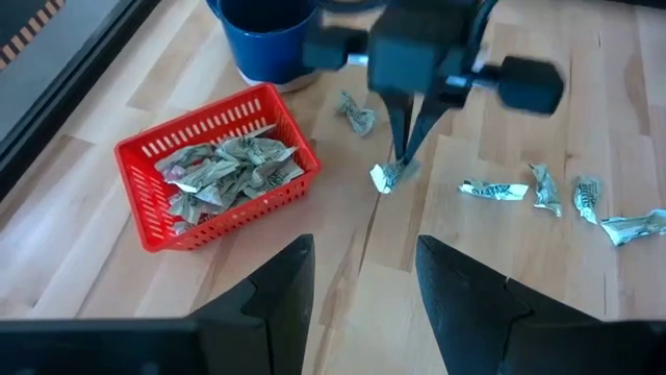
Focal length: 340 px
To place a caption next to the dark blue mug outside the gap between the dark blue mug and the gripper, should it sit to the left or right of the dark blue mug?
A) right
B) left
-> B) left
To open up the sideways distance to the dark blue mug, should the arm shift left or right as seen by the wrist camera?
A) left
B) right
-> B) right
